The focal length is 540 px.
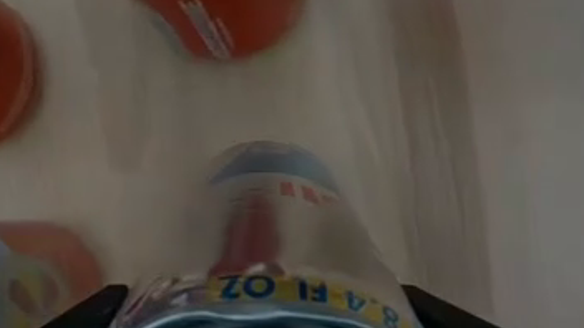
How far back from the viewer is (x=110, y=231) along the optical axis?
20.1cm

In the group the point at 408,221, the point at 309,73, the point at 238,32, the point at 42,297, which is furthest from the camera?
the point at 408,221

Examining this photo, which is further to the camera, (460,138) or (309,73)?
(460,138)

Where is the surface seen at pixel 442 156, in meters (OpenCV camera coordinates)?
(0.062, -0.002, 0.240)

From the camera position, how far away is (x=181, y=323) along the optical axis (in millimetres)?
65

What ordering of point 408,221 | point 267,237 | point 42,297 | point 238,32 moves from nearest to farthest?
1. point 267,237
2. point 42,297
3. point 238,32
4. point 408,221

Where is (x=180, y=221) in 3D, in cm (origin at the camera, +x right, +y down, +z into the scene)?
(-4.3, 2.2, 19.9)

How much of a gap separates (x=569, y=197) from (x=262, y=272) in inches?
7.85

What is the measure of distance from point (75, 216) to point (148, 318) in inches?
5.98

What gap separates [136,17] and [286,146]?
77 mm

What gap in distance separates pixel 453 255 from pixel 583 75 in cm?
8.8

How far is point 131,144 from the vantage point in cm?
20.3

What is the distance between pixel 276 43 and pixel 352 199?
0.063m

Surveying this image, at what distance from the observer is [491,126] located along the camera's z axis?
0.787 feet

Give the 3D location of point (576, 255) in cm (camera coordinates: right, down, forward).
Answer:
(11.4, 3.8, 23.3)

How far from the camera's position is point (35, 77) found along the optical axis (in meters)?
0.205

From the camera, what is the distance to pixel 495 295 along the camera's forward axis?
233mm

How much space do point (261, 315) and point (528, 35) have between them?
0.704ft

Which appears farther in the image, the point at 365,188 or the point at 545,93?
the point at 545,93

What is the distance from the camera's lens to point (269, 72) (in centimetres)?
20.2

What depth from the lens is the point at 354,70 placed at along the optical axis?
0.202 metres

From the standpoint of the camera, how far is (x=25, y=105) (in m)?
0.201
